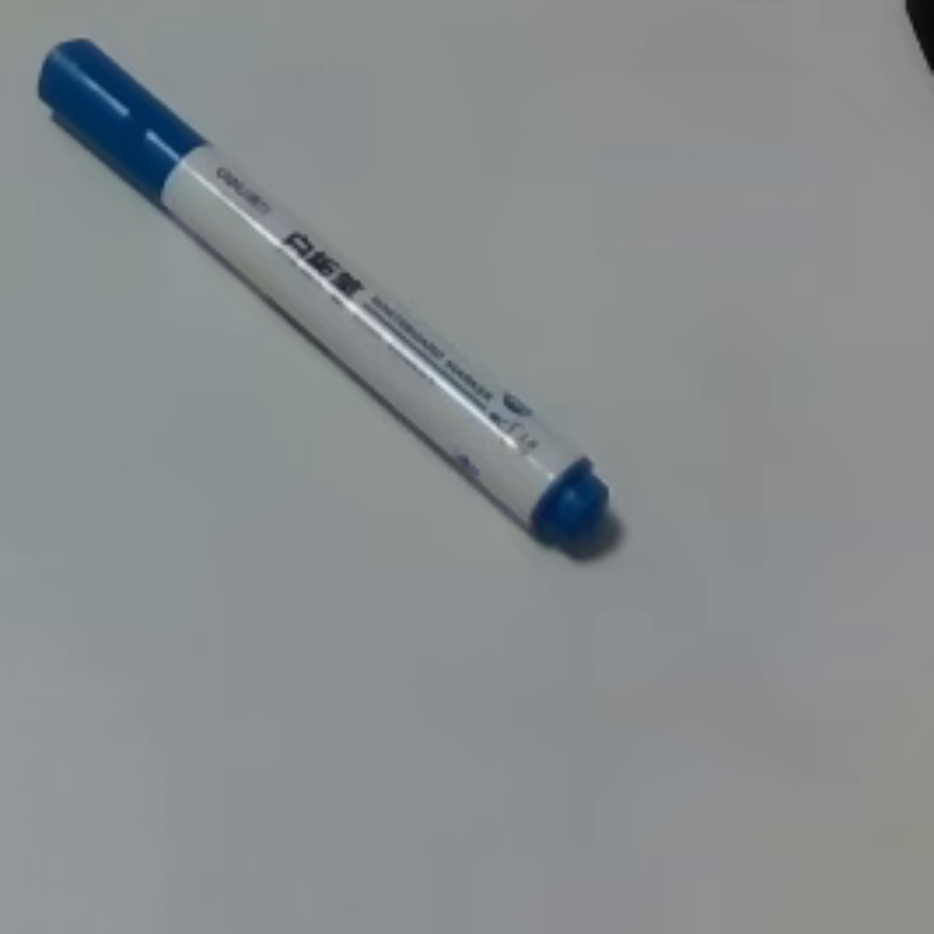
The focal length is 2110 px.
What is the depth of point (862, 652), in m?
0.365
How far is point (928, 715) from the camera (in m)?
0.359
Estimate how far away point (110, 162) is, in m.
0.413
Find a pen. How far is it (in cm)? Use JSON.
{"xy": [407, 365], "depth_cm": 37.7}
